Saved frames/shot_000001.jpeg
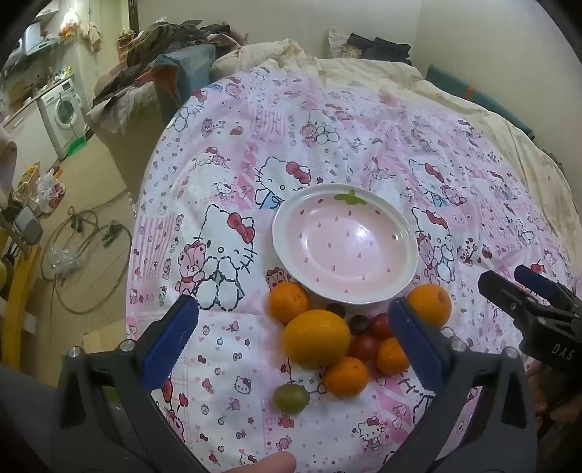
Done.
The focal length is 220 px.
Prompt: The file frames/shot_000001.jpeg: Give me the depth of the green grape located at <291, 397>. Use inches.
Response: 6.2 inches

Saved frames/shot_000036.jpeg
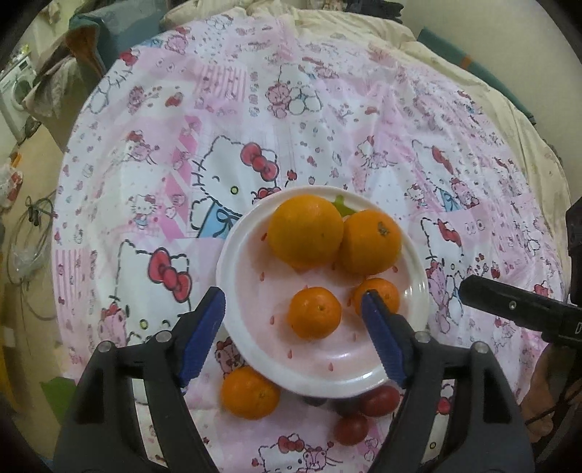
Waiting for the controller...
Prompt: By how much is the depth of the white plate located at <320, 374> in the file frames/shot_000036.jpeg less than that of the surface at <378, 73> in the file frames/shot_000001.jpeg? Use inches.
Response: 32.3 inches

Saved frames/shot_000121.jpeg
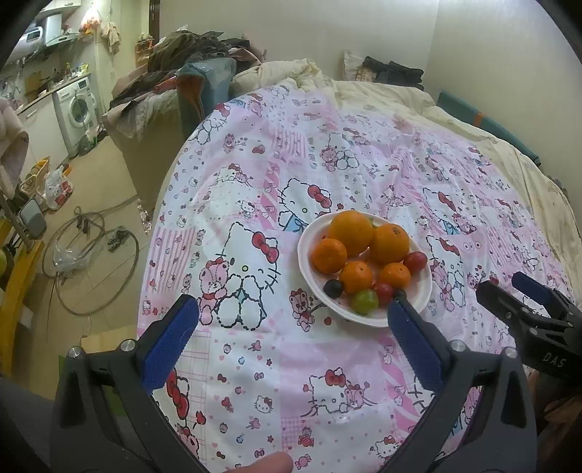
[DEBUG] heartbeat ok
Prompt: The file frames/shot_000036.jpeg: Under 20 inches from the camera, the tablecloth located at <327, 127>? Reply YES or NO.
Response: YES

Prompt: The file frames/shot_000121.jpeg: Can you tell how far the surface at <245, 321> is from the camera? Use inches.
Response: 8.5 inches

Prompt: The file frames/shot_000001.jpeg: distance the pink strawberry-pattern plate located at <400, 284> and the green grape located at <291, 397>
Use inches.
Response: 6.9 inches

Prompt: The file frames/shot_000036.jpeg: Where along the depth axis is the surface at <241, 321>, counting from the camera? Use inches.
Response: 6.2 inches

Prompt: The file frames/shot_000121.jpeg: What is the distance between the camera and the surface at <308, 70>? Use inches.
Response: 33.7 inches

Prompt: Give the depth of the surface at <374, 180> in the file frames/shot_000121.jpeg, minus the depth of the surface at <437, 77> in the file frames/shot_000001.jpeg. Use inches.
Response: -20.8 inches

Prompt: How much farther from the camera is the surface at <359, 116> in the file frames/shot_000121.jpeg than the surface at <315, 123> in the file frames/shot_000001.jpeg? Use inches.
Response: 10.4 inches

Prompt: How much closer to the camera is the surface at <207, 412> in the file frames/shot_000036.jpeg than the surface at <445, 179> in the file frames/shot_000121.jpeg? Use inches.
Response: 13.7 inches

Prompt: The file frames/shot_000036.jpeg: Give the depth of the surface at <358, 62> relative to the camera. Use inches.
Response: 16.8 inches

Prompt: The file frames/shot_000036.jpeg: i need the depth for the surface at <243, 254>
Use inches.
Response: 7.4 inches

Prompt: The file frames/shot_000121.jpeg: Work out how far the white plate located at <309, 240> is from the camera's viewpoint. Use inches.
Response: 12.1 inches

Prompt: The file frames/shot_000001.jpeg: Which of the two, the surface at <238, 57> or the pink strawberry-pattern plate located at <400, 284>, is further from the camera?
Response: the surface at <238, 57>

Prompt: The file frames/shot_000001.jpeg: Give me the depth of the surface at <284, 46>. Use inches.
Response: 30.1 inches

